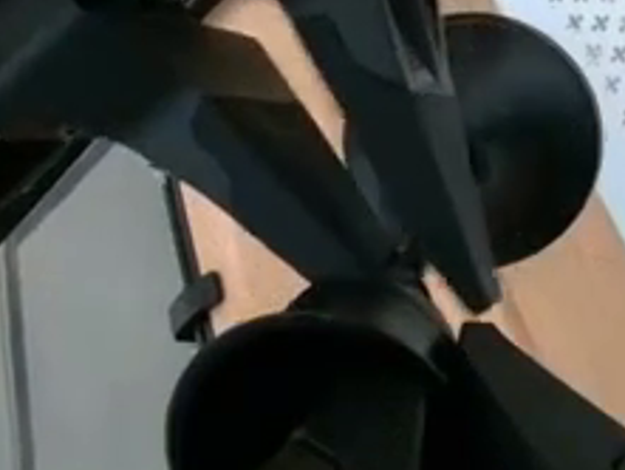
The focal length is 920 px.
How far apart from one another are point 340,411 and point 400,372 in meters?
0.012

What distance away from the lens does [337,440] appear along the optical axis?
74 millimetres

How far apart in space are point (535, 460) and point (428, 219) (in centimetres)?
7.6

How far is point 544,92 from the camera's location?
0.161 m

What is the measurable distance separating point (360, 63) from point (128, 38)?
37mm

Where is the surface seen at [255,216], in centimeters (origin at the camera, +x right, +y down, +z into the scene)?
(-0.9, -0.3, 14.8)

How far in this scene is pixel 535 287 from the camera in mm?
488

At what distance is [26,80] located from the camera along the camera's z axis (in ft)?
0.468

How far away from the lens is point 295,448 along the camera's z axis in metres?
0.074

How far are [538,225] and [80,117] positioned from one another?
0.083m

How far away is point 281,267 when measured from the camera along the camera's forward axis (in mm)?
645

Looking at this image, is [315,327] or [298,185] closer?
[315,327]

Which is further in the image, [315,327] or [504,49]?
[504,49]

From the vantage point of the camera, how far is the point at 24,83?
143mm

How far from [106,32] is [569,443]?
9.7 cm

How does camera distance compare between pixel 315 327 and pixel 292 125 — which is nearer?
pixel 315 327

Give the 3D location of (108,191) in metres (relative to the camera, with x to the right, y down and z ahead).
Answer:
(-0.570, -0.126, 2.584)

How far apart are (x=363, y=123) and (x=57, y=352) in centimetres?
248.3

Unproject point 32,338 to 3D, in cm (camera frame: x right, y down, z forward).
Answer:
(-78.9, 28.9, 261.4)

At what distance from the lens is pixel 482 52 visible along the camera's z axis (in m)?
0.164

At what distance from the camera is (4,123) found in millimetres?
147
